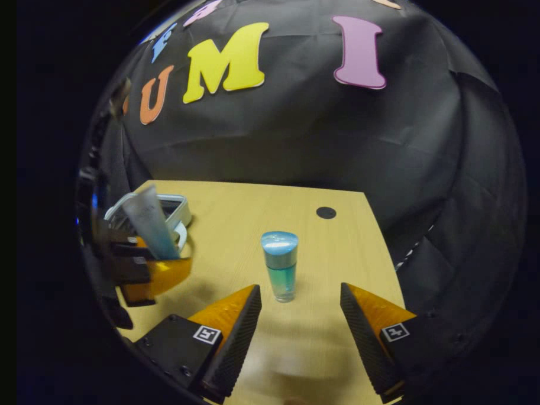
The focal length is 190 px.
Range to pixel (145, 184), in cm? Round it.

Estimated at 83 cm.

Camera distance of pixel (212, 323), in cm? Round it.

It's roughly 8 cm from the lens.

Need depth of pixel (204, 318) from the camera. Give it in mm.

86 mm from the camera.

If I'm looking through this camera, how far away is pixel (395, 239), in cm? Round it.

It's about 78 cm away.

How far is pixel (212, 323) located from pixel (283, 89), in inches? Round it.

Straight line: 26 in.

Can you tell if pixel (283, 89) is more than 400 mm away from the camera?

Yep

